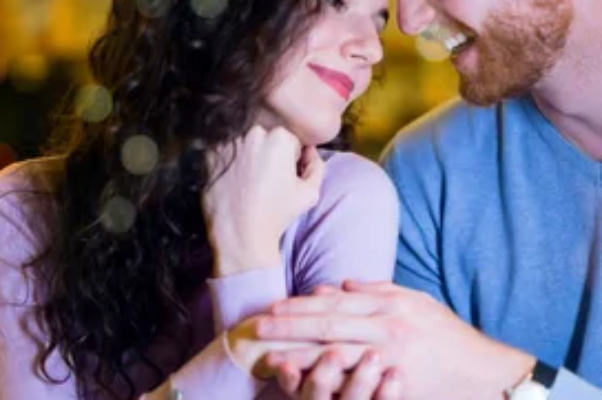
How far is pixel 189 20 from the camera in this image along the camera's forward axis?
158 centimetres

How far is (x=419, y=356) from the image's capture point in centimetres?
138

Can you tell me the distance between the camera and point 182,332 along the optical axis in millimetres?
1593

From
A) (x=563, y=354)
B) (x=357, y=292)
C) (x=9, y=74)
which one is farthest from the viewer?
(x=9, y=74)

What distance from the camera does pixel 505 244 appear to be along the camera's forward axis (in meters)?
1.72

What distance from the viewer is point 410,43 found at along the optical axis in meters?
5.48

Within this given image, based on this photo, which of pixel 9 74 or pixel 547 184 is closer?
pixel 547 184

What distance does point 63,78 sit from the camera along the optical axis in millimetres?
5270

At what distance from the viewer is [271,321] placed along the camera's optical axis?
136 cm

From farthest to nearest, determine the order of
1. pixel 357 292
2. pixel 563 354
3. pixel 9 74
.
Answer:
pixel 9 74 > pixel 563 354 > pixel 357 292

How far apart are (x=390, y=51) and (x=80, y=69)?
4.07ft

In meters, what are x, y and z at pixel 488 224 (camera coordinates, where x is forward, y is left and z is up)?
(1.73, -0.21, -0.03)

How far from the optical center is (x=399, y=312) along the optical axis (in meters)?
1.39

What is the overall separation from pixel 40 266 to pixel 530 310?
55cm

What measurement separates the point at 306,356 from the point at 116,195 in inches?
13.1

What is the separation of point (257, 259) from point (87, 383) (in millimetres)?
241

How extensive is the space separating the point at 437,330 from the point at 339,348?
0.31 ft

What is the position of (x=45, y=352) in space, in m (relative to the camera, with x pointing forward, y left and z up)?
(1.52, 0.26, -0.16)

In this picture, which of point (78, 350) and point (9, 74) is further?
point (9, 74)

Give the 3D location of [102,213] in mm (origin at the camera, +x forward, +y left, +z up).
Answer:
(1576, 208, -14)

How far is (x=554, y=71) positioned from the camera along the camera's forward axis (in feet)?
5.58

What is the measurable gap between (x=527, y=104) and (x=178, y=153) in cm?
45
